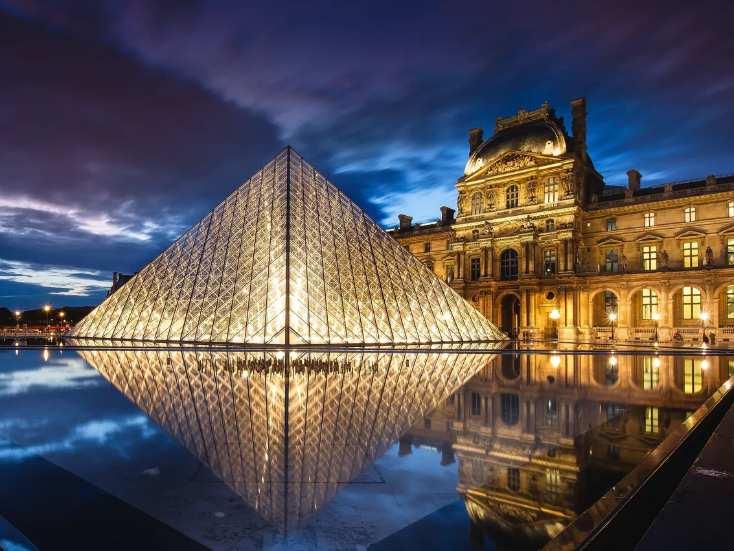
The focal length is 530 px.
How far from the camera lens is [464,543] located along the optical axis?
3.08m

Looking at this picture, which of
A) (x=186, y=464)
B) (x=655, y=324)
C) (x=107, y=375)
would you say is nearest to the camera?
(x=186, y=464)

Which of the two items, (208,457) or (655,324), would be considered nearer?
(208,457)

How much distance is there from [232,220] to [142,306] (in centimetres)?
696

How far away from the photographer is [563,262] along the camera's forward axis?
1609 inches

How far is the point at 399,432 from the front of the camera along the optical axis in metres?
6.09

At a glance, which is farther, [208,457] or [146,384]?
[146,384]

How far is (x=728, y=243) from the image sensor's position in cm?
3625

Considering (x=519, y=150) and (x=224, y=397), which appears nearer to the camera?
(x=224, y=397)

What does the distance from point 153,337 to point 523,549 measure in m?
28.3

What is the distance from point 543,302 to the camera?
4223 cm

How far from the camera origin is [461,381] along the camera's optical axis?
11042 millimetres

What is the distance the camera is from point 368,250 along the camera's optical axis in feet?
95.3

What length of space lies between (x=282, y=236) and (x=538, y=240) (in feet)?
78.9

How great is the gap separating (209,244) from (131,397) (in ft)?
71.9

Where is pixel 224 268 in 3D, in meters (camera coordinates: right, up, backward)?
(-7.41, 0.39, -27.84)

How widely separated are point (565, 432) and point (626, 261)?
38.3 m

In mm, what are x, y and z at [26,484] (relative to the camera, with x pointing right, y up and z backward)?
(-2657, -1630, -4209)

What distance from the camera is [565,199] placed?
135ft

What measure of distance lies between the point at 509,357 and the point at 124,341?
2177 centimetres

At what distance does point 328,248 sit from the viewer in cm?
2726

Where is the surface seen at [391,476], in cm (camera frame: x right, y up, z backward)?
(20, -164, -434)

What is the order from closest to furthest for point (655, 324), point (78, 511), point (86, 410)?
point (78, 511) < point (86, 410) < point (655, 324)
